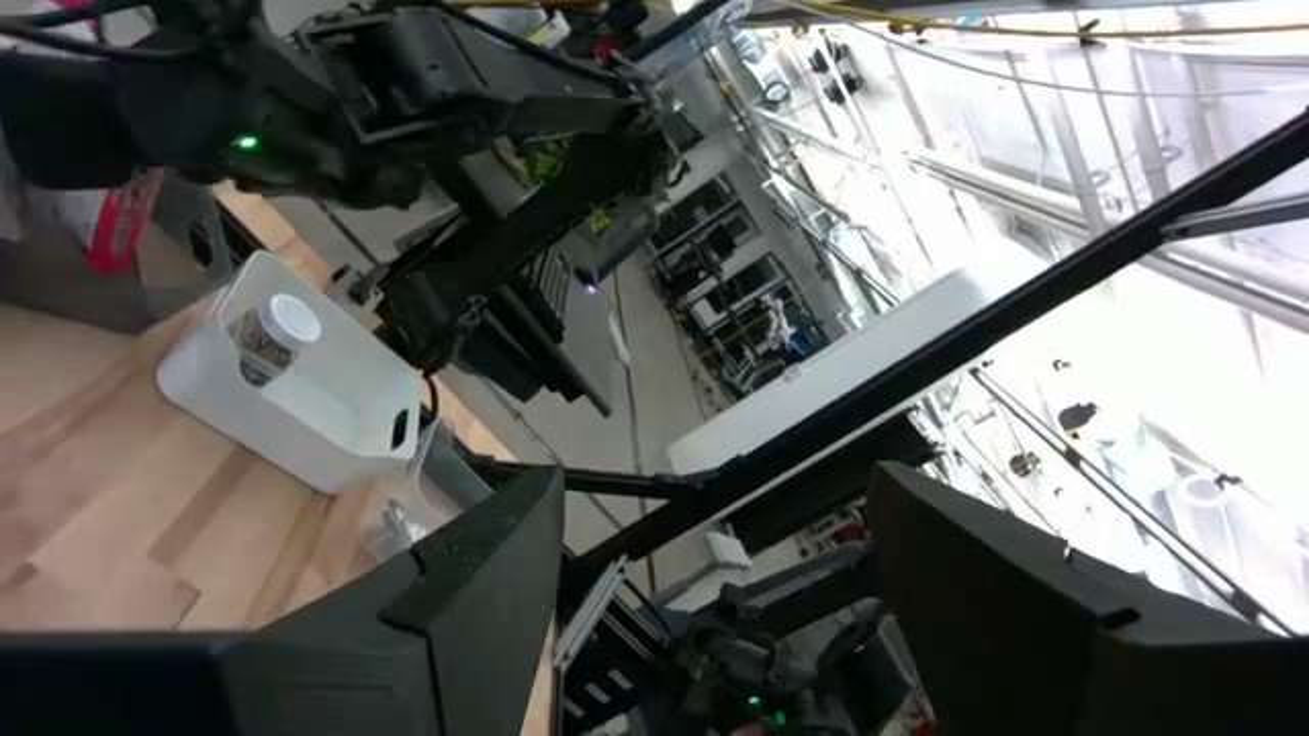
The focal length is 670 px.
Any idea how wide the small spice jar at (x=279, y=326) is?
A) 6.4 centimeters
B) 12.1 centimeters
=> A) 6.4 centimeters
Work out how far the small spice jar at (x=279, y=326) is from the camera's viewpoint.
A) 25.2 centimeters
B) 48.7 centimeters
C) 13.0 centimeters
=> B) 48.7 centimeters
